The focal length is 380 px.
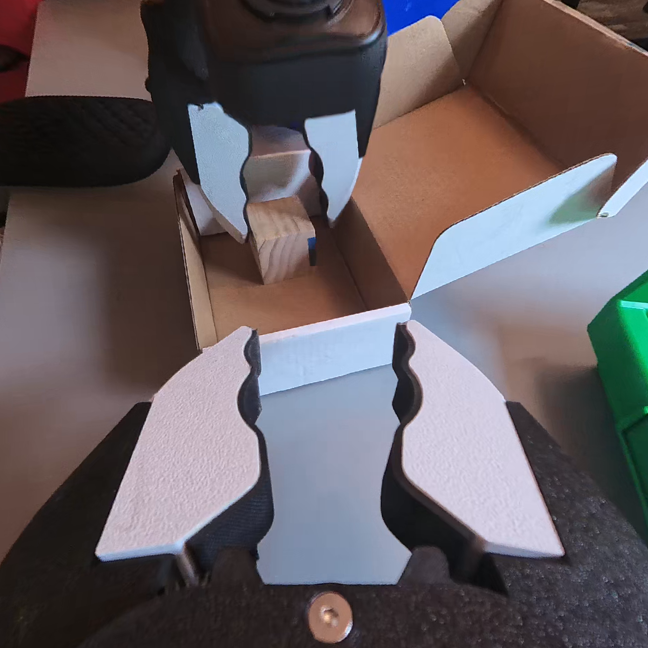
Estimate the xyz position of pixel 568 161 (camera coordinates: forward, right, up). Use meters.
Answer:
(0.203, 0.130, 0.084)

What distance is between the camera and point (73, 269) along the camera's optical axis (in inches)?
11.00

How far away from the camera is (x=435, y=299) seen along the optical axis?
264mm

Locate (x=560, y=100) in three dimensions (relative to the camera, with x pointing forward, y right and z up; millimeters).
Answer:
(206, 125, 116)

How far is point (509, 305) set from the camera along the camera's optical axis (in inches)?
10.29

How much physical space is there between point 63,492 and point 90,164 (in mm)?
341

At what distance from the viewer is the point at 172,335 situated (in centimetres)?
24.4

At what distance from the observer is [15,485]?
186mm

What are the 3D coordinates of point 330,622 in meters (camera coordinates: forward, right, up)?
(0.049, 0.001, -0.042)

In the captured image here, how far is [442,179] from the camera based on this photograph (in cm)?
22.8

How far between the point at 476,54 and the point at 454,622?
30.9cm

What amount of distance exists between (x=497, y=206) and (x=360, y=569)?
16.9 centimetres

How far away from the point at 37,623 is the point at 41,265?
296 mm

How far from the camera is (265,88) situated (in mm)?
92

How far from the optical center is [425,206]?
0.727 feet

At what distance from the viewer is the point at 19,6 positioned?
609 mm

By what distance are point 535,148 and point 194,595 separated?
0.256 metres
